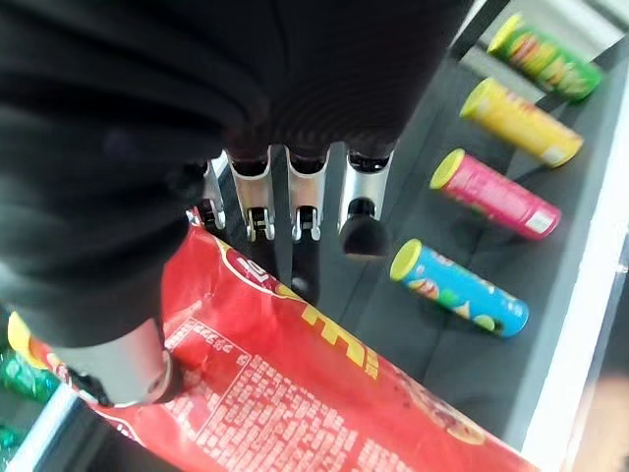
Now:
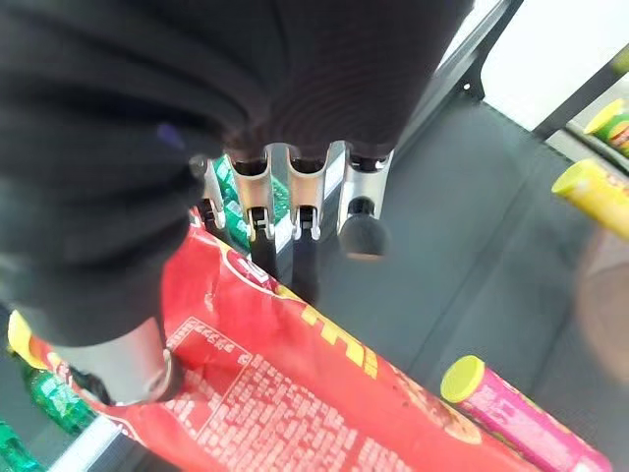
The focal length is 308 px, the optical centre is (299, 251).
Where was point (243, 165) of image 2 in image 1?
on the gripper
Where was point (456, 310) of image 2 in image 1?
[394, 236]
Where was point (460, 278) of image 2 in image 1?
[394, 208]
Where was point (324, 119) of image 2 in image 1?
on the gripper
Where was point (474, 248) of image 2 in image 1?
[404, 177]
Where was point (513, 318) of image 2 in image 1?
[442, 234]
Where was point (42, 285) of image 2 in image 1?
on the gripper
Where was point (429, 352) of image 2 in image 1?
[375, 277]
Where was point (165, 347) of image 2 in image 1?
on the gripper
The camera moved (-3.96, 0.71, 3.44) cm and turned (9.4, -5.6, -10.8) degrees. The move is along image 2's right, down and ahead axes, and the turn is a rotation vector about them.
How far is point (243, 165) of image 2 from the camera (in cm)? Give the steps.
Match in image 1: it moves with the camera, so can't triangulate
Depth ≈ 12.5 cm
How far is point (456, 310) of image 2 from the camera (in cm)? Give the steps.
Match in image 1: (394, 236)
Lens distortion: small
Without the rotation = (394, 236) rotated by (-9.4, 5.6, 10.8) degrees = (426, 309)
Parallax in x = 426 - 456 = -30 px
Pixels from centre = 426 - 299 = 127 px
Depth = (focal length · move right - pixels from centre · move ahead) / parallax = (308 · (-3.96) - 127 · 3.44) / (-30) = (-1219.68 - 436.88) / (-30) = -1656.56 / (-30) = 55.2 cm
